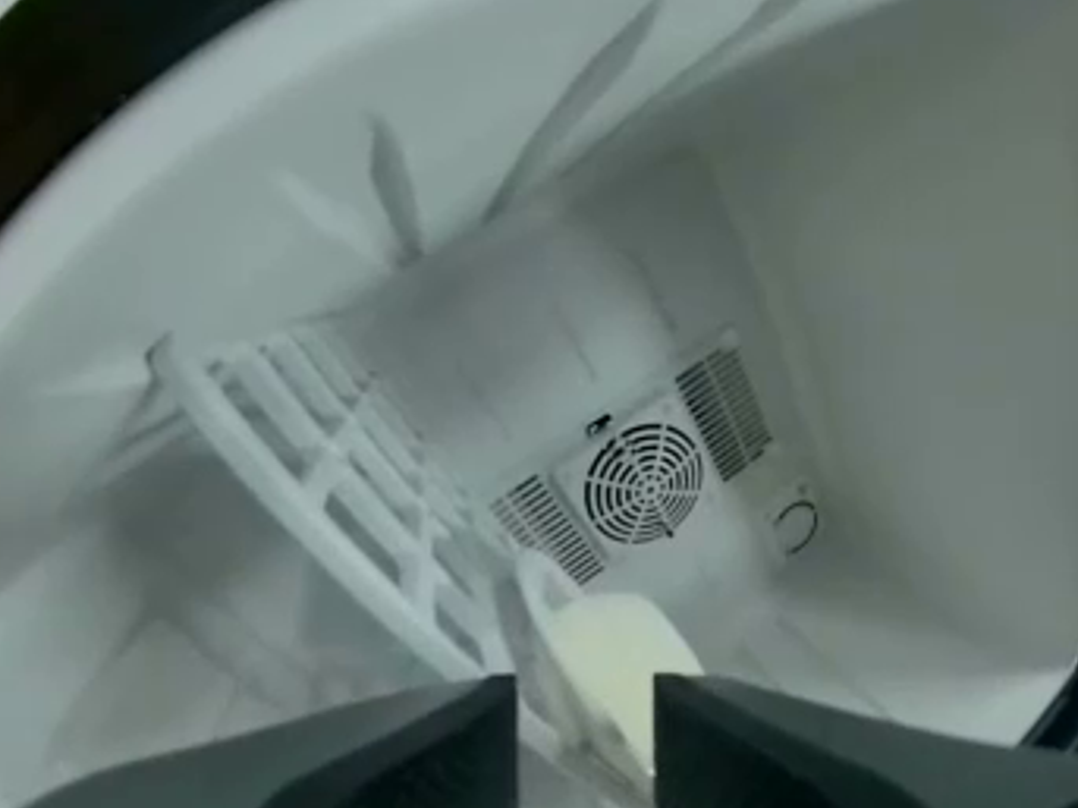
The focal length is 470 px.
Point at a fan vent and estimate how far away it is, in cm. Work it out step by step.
Position in the image: (642, 488)
Endpoints: (616, 538), (672, 425)
Size in pixels = sqrt((672 - 616)^2 + (538 - 425)^2) = 126 px
Actual size ≈ 7.9 cm
Distance = focal length * actual size / size in pixels = 470 * 7.9 / 126 = 29.5 cm
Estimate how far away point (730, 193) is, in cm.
25.0
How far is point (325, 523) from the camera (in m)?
0.080
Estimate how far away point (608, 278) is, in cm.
25.3
